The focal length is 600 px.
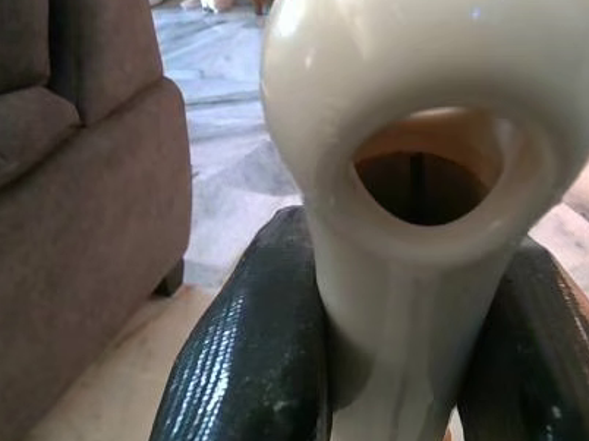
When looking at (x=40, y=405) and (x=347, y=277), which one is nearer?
(x=347, y=277)

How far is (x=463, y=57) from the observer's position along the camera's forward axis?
0.073 m

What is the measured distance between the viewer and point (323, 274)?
0.221 ft

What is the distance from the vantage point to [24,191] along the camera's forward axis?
2.705 feet

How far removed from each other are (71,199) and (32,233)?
0.068 metres

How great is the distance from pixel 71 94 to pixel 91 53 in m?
0.066

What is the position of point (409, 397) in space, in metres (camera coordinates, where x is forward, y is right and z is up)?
(0.078, 0.015, -0.023)

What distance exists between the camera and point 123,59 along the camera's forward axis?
0.926 meters

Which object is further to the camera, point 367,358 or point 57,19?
point 57,19

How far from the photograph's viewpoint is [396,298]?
0.064 meters

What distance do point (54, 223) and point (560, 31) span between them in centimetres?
86.1

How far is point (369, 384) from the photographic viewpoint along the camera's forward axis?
0.249 ft

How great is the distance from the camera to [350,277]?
64 millimetres

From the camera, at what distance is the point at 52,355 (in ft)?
2.981

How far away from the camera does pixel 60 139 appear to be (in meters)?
0.860

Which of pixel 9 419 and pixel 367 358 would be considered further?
pixel 9 419

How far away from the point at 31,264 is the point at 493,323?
2.807 feet

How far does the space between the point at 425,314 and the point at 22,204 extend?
84.7 cm

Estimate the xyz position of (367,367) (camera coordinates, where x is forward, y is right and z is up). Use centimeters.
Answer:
(7.3, 0.9, -1.8)

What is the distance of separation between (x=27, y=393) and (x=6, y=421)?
0.136 ft

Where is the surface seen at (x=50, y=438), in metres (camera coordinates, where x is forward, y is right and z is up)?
(1.047, -0.402, -0.360)
